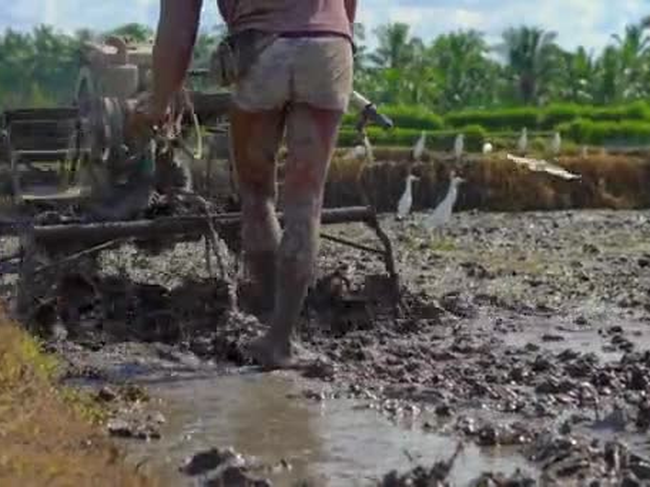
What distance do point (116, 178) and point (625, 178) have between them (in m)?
21.1

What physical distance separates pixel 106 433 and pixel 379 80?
206 feet

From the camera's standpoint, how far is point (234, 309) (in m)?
7.65

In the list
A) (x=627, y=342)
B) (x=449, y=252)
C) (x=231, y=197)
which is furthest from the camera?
(x=449, y=252)

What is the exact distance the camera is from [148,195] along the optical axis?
9.00 meters

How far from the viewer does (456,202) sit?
1085 inches

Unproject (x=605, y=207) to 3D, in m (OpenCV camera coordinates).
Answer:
(5.05, -0.66, 28.45)

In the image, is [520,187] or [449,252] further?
[520,187]

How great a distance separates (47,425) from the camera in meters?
5.08

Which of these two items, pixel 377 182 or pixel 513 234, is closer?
pixel 513 234

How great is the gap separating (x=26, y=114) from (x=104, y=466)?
647 centimetres

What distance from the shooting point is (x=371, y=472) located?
4722 millimetres

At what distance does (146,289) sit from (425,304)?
1.52 metres

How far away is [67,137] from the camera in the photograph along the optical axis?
420 inches

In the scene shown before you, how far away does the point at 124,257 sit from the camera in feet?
42.1

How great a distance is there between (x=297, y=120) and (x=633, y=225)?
16.1m

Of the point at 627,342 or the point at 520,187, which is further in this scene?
the point at 520,187

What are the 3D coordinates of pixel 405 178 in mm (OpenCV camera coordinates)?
(1430, -1152, 28042)

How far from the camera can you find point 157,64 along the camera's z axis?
6.42 metres

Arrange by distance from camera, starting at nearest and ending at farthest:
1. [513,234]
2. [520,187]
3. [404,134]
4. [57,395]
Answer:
1. [57,395]
2. [513,234]
3. [520,187]
4. [404,134]

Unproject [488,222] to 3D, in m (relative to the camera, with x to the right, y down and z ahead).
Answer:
(2.42, -0.31, 23.41)

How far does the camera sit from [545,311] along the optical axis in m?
9.28

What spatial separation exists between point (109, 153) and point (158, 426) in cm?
380
